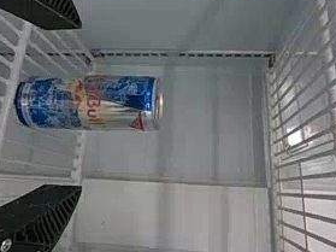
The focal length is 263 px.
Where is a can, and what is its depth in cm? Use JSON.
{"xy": [119, 103], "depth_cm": 23.1}
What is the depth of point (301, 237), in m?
0.274
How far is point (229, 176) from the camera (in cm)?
38.0
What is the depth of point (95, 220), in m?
0.359
